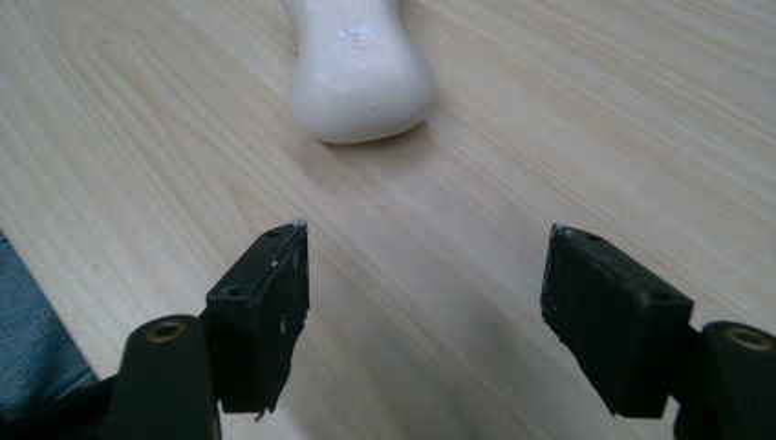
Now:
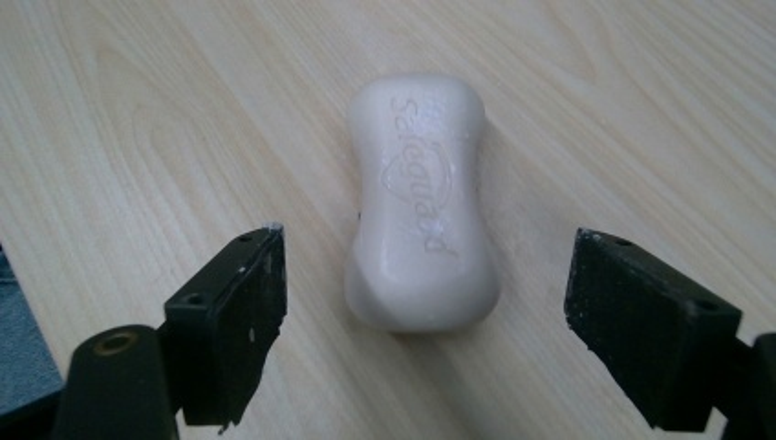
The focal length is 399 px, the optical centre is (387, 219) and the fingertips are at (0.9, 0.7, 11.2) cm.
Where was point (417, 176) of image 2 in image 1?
out of view
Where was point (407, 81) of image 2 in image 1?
out of view
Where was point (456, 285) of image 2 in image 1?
[388, 71]
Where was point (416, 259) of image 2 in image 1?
[348, 51]
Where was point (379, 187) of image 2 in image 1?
[309, 16]
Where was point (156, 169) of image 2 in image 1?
[106, 72]
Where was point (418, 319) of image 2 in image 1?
[357, 108]
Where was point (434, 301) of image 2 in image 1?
[370, 86]
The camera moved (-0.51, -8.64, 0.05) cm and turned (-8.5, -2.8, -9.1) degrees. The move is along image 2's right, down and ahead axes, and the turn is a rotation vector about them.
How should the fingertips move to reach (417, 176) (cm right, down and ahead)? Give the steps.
Match in image 1: out of view, so can't triangulate
Depth: about 12.8 cm
Right of the camera = (x - centre x) * depth / focal length = (417 - 387) * 12.8 / 399 = 1.0 cm
Down from the camera = (y - centre y) * depth / focal length = (176 - 219) * 12.8 / 399 = -1.4 cm
From the fingertips = (right, down, depth) - fingertips = (1.0, -1.4, 12.8) - (0.9, 0.7, 11.2) = (0.1, -2.1, 1.6) cm
Would the fingertips close on that exact spot? no
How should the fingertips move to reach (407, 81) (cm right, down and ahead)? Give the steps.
Match in image 1: out of view, so can't triangulate
Depth: about 13.9 cm
Right of the camera = (x - centre x) * depth / focal length = (407 - 387) * 13.9 / 399 = 0.7 cm
Down from the camera = (y - centre y) * depth / focal length = (81 - 219) * 13.9 / 399 = -4.8 cm
From the fingertips = (right, down, depth) - fingertips = (0.7, -4.8, 13.9) - (0.9, 0.7, 11.2) = (-0.2, -5.5, 2.7) cm
Would the fingertips close on that exact spot? no
